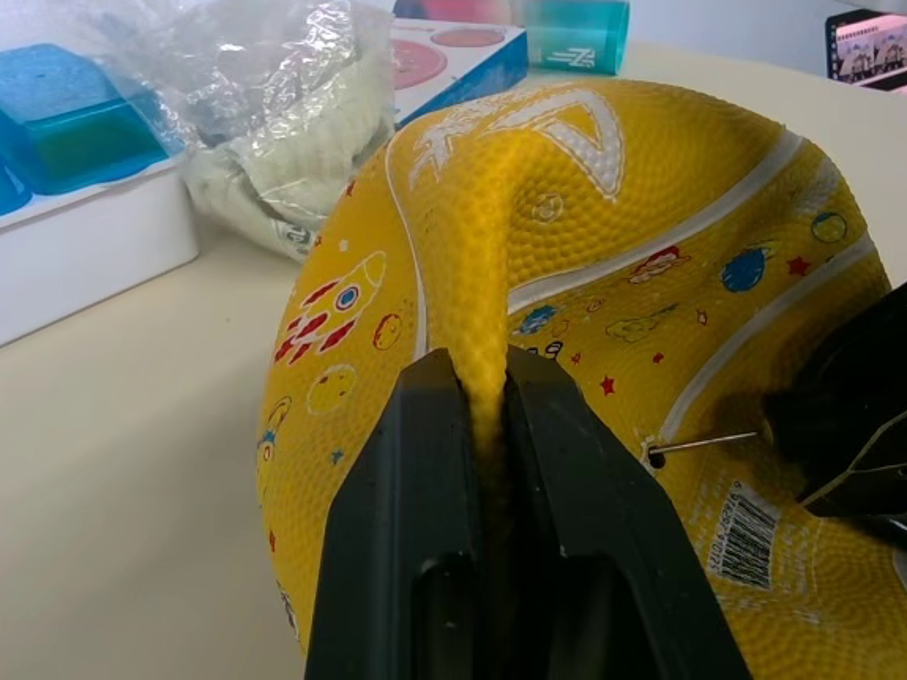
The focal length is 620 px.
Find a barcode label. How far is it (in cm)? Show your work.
Position in the image: (748, 523)
Opposite edges: (719, 526), (773, 542)
Span in the image = √((773 - 719)² + (542 - 526)²) = 56 px
Actual span ≈ 1.3 cm
Depth = focal length · actual span / span in the image = 620 · 1.3 / 56 = 14.4 cm
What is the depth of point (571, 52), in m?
0.568
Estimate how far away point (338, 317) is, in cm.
14.1
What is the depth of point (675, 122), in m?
0.121
